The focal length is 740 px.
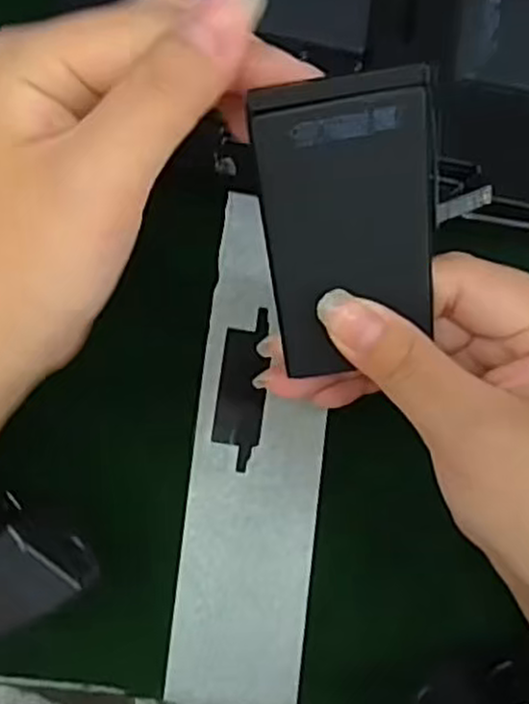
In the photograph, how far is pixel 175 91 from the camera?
0.555ft

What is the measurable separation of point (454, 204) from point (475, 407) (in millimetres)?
56

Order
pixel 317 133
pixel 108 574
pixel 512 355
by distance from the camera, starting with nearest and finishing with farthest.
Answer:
pixel 317 133 < pixel 512 355 < pixel 108 574

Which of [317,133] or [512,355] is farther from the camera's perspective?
[512,355]

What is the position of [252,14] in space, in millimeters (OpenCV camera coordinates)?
(-3, -74, 167)

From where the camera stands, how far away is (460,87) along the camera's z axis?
29.6cm

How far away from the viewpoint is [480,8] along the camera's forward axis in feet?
0.99

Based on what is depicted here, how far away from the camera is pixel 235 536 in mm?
284

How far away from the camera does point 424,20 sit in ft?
0.97

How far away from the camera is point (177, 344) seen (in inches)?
11.22

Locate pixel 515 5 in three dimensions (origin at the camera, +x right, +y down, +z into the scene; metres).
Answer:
(0.098, -0.137, 0.306)

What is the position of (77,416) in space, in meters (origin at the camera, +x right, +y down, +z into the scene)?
(-0.069, 0.024, 0.267)

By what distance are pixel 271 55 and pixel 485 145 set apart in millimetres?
137

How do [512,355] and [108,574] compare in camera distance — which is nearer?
[512,355]

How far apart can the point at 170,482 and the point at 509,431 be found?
5.10 inches

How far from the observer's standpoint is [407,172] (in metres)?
0.20

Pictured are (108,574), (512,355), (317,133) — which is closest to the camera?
(317,133)

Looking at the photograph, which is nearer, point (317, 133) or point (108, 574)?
point (317, 133)

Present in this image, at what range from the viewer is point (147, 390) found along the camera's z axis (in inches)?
11.02

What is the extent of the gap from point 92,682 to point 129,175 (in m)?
0.19

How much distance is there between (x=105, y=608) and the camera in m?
0.27

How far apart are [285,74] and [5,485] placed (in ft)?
0.52

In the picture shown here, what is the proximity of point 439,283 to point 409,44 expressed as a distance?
0.400ft
